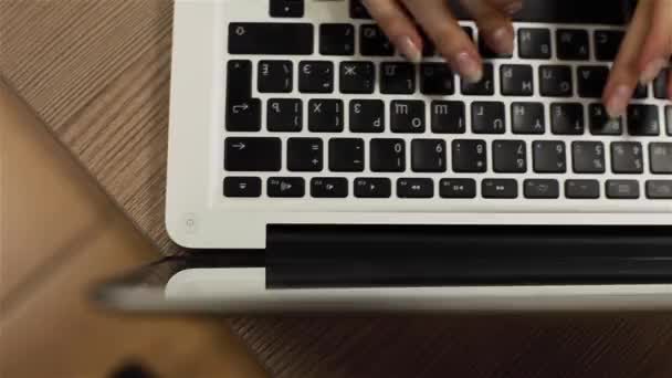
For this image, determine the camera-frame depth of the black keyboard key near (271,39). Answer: 477 millimeters.
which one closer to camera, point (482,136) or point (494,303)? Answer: Point (494,303).
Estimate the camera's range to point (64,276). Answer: 507 millimeters.
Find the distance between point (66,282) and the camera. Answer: 507 millimeters.
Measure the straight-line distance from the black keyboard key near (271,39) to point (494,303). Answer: 169 millimeters.
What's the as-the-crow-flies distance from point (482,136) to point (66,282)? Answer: 223 millimeters.
